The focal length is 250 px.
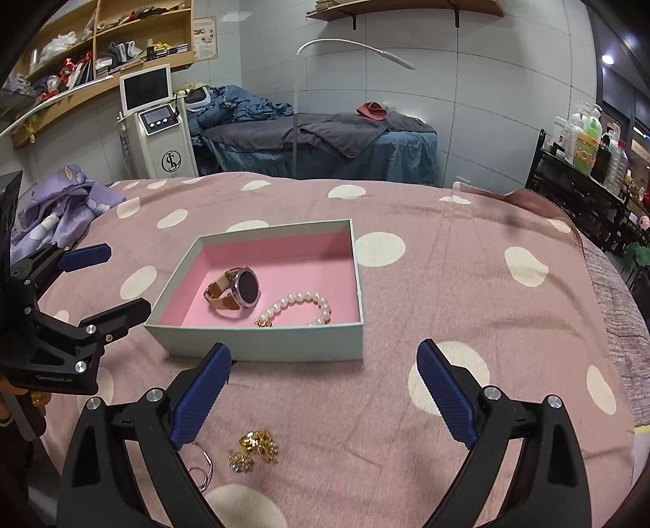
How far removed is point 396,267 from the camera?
27.4 centimetres

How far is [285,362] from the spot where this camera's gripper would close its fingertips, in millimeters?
89

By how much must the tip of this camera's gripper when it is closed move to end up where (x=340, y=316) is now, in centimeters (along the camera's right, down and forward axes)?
(1.4, 0.4, 10.5)

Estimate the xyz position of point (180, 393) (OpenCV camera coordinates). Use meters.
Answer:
(-0.050, 0.042, 0.069)

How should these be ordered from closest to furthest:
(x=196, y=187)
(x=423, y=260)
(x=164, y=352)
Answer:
1. (x=164, y=352)
2. (x=423, y=260)
3. (x=196, y=187)

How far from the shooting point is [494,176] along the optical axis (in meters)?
0.977

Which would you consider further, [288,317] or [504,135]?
[504,135]

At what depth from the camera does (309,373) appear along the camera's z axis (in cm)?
19.2

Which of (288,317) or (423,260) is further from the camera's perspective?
(423,260)

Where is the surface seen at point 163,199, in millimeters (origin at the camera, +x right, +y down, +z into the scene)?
(-393, -181, 498)

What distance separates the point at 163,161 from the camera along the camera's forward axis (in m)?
1.135

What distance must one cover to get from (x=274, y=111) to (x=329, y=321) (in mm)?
1776

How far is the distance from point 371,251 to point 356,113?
31.48 inches

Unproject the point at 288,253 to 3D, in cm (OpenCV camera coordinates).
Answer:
(-4.5, -2.5, 30.7)

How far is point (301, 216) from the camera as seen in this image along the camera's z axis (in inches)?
15.27

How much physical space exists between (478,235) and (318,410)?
0.291m

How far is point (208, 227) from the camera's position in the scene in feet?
1.272

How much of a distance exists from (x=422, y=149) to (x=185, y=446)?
3.650 feet

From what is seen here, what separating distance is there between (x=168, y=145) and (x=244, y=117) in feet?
2.118

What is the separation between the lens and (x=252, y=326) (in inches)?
9.40

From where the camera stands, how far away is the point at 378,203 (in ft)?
1.268

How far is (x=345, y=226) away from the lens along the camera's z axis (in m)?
0.280

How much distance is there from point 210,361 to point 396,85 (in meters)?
1.557

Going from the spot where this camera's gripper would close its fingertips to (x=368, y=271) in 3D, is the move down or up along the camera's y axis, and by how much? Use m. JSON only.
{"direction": "up", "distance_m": 0.038}

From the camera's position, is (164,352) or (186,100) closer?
(164,352)

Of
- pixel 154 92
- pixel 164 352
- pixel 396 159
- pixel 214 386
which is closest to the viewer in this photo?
pixel 214 386

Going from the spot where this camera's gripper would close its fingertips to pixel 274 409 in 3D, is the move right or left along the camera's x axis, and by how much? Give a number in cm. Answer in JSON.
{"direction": "left", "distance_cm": 3.9}
